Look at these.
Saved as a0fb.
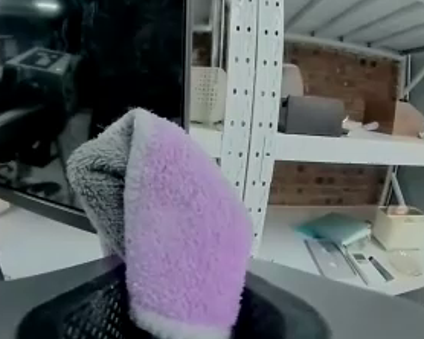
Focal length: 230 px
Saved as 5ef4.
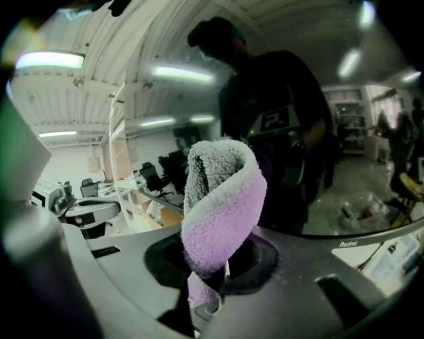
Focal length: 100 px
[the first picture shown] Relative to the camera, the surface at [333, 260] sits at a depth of seven hundred sixty-nine millimetres.
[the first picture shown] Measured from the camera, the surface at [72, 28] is ninety-four millimetres away.
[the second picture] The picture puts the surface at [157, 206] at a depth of five hundred sixteen millimetres.
